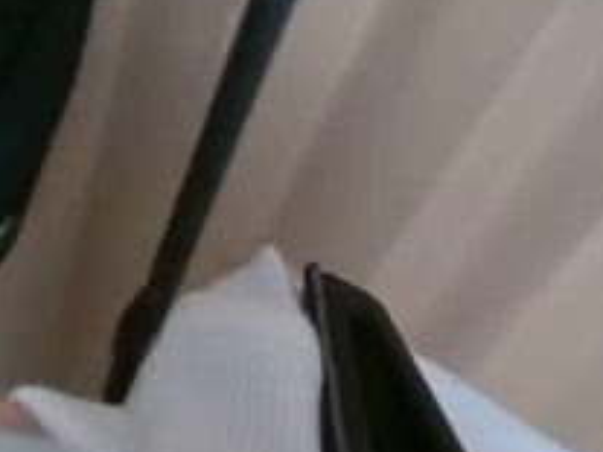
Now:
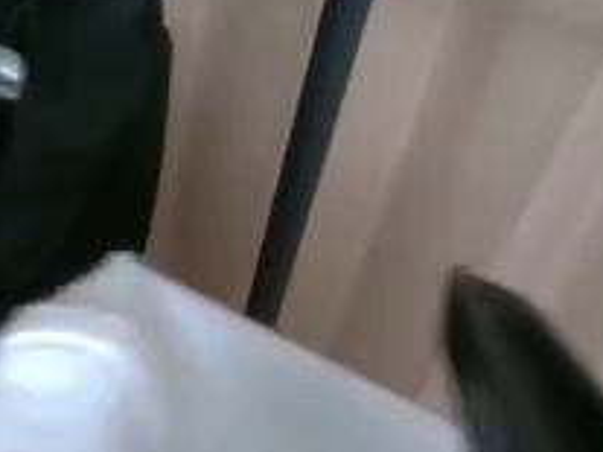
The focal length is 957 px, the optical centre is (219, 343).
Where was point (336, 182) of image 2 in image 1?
[286, 74]
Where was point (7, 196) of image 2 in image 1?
out of view
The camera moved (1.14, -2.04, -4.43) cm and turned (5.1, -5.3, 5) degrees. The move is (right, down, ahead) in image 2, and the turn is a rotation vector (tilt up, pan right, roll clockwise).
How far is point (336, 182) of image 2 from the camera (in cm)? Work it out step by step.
In image 1: (286, 74)
Lens distortion: small
With the camera's turn undone = (286, 74) rotated by (-5.1, 5.3, -5) degrees = (353, 153)
Parallax in y = 153 - 182 = -29 px
Pixels from centre = 153 - 343 = -190 px
Depth = (focal length * move down - pixels from centre * move ahead) / parallax = (957 * (-2.04) - (-190) * (-4.43)) / (-29) = (-1952.28 - 841.7) / (-29) = -2793.98 / (-29) = 96.3 cm
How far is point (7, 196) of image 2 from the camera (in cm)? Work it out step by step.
In image 1: out of view, so can't triangulate
Estimated depth ≈ 59.4 cm
